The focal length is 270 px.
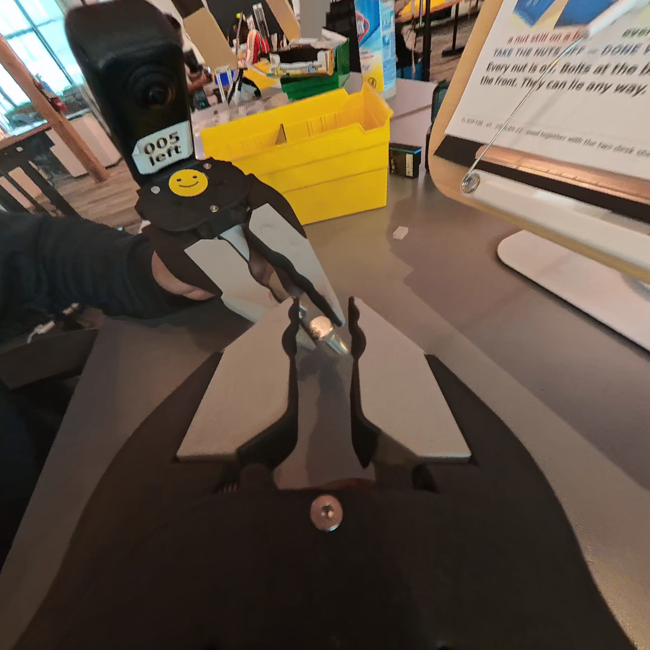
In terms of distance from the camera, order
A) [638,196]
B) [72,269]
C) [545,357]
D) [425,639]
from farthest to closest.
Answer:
[72,269]
[545,357]
[638,196]
[425,639]

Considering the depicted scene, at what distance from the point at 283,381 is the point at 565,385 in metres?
0.186

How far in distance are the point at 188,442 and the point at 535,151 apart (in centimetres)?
21.9

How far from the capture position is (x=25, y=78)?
10.450ft

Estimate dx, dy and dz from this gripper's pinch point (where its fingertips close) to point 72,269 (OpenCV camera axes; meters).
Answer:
(-0.273, -0.046, 0.142)

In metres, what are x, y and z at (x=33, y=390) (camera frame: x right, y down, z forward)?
(-0.428, 0.097, 0.401)

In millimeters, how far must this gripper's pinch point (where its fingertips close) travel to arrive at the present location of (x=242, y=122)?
446

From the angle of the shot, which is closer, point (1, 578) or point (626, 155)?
point (626, 155)

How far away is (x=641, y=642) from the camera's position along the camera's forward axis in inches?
4.11

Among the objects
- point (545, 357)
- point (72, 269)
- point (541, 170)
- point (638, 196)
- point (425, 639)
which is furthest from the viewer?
point (72, 269)

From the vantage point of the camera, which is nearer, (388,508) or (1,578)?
(388,508)

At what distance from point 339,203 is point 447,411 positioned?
1.084 ft

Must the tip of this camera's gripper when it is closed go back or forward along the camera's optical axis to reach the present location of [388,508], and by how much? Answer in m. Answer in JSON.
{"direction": "back", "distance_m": 0.102}

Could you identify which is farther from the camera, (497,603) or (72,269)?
(72,269)

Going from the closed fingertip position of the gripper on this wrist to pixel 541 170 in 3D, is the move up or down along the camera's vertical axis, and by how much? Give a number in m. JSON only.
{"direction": "up", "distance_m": 0.073}

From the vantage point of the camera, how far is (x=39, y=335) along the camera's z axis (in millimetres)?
1481

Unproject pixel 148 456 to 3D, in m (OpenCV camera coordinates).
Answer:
(-0.040, 0.030, 0.062)

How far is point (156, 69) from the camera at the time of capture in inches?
5.08

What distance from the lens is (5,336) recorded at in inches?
63.37

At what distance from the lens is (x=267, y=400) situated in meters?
0.077

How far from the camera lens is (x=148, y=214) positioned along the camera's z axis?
0.575 ft

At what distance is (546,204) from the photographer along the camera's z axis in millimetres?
138

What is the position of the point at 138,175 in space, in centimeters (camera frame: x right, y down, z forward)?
(-12.4, -9.9, 18.1)

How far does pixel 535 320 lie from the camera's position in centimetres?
20.4

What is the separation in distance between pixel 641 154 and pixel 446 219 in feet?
0.647

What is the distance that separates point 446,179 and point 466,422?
0.668ft

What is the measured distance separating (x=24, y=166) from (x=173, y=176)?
120.15 inches
